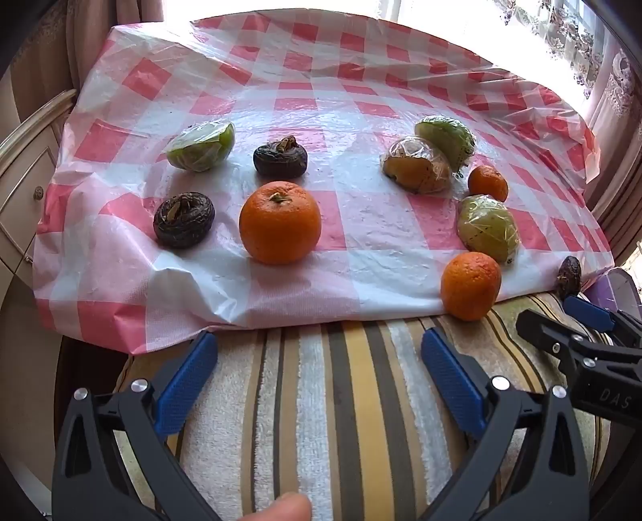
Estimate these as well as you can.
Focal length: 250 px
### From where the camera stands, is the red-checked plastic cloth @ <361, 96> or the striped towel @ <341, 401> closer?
The striped towel

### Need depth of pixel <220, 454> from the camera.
Roughly 0.072 m

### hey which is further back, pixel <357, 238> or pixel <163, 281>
Pixel <357, 238>

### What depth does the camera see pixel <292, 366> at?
Roughly 0.104 m

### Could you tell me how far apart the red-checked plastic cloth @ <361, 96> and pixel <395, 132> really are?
Roughly 0.138 m

